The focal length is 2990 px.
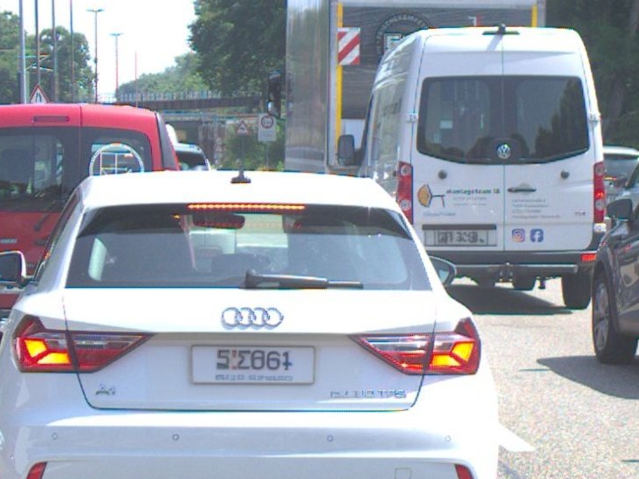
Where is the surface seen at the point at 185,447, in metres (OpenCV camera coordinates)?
(-0.43, 0.66, 9.59)

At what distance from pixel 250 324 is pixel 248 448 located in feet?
1.31

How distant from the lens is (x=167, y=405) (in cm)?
966

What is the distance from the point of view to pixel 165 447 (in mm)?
9601

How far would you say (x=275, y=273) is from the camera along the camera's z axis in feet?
31.9

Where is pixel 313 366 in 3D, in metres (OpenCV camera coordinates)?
(-0.02, 0.41, 9.79)

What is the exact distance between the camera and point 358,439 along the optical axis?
9615 mm

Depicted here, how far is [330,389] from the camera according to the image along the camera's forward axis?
31.9 ft

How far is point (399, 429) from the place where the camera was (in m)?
9.65

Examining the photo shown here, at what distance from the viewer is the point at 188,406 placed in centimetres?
967

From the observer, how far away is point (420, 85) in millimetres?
28827

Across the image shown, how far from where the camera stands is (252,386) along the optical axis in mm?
9725

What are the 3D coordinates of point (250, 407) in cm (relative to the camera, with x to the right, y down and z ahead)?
(-22, 54, 967)
